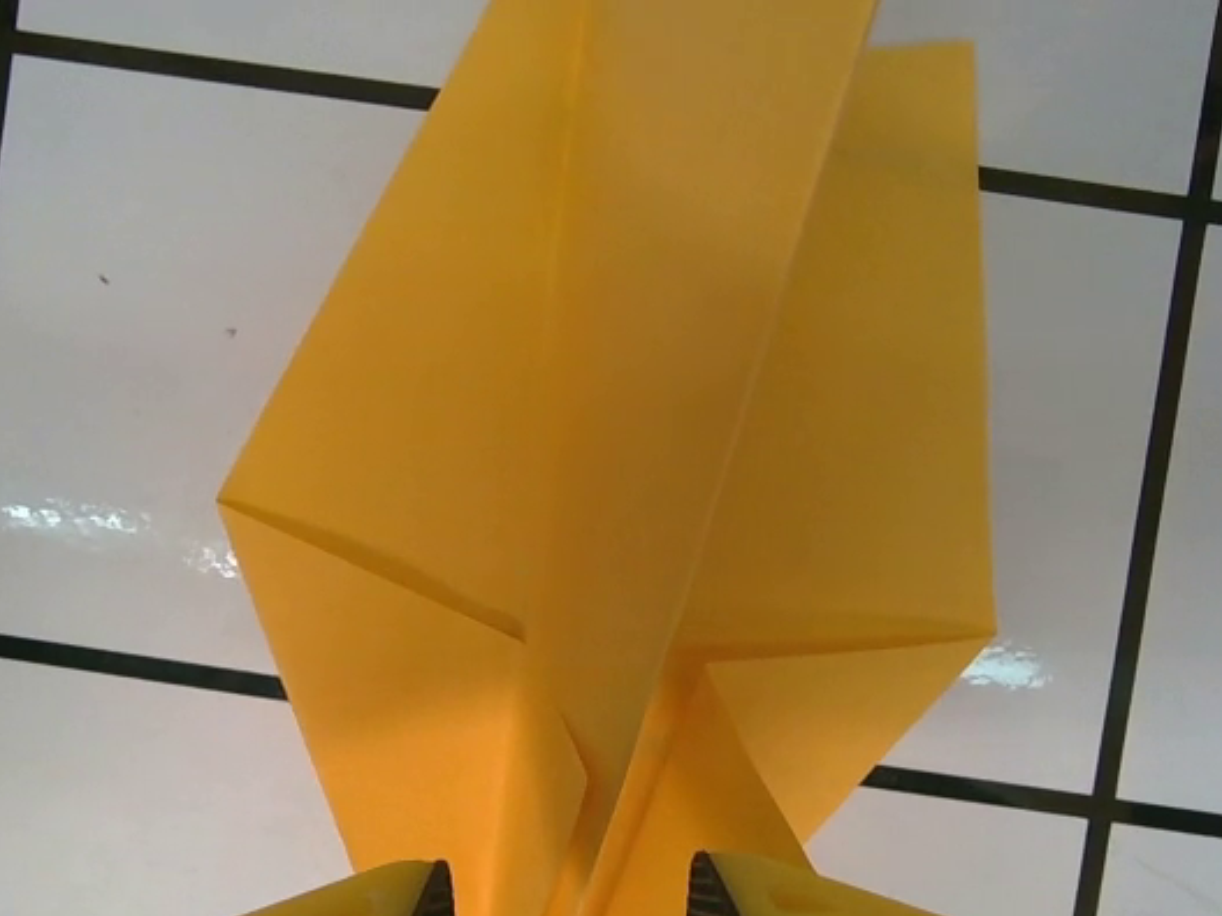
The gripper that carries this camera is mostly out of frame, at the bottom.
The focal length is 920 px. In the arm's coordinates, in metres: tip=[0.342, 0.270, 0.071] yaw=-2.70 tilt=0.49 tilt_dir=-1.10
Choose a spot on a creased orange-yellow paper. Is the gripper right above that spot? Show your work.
Creased orange-yellow paper: at (606, 488)
Spot straight below the gripper: (574, 804)
Error right in the image ≈ 0.006 m
Error up in the image ≈ 0.048 m
Image right, in the arm's axes = (cos(yaw), sin(yaw)) = (cos(-2.70), sin(-2.70)) = (-0.904, -0.427)
Image up, in the arm's axes = (-sin(yaw), cos(yaw)) = (0.427, -0.904)
Move = error right × image right + error up × image up = 0.006 × (-0.904, -0.427) + 0.048 × (0.427, -0.904) = (0.015, -0.046) m
Target = tip + move = (0.342, 0.270) + (0.015, -0.046) = (0.357, 0.224) m
Length of the move = √(0.015² + (-0.046)²) = 0.048 m
Lined up (within 0.02 m)? 0.048 ≥ 0.02, so no
